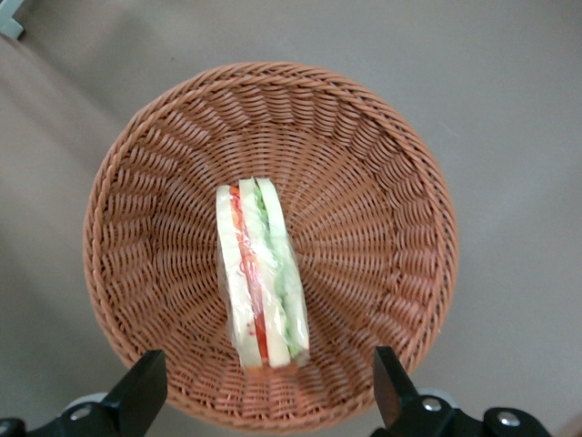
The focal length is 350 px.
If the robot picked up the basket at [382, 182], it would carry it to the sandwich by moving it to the left in the frame.
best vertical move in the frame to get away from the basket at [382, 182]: down
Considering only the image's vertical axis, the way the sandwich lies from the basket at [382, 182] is down.
